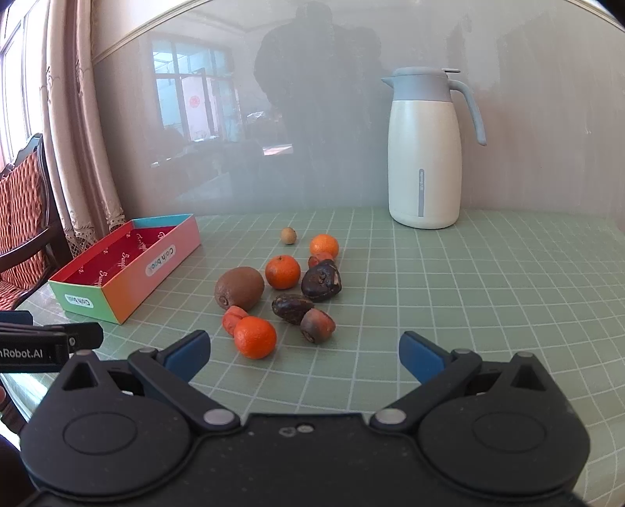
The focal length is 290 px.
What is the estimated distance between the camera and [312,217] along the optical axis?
542mm

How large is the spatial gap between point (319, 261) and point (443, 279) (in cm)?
15.4

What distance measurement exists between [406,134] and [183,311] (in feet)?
1.324

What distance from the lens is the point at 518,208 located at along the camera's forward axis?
487mm

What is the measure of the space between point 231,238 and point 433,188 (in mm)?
349

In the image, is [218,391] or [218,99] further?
[218,99]

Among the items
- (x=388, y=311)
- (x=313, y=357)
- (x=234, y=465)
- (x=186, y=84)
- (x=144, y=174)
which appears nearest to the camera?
(x=234, y=465)

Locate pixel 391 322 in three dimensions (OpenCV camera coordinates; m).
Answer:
(0.084, 0.056, 0.276)

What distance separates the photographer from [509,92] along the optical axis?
0.383m

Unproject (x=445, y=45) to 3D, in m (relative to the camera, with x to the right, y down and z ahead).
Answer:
(0.261, -0.414, 0.378)

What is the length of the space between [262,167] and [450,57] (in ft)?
1.502

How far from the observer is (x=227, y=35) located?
46.2cm

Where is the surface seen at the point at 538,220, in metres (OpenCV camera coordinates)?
(0.448, -0.087, 0.423)

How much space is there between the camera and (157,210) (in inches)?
28.75

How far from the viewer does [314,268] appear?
0.331m

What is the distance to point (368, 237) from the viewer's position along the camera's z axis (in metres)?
0.447

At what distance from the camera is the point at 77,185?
59.8cm

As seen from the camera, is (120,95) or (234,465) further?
(120,95)

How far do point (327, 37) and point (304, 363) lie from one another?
559mm

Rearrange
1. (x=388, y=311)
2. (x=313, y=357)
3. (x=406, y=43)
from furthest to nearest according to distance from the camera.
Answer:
(x=406, y=43) → (x=388, y=311) → (x=313, y=357)

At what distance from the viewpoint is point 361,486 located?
3.8 cm

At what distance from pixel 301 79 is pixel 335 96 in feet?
0.253
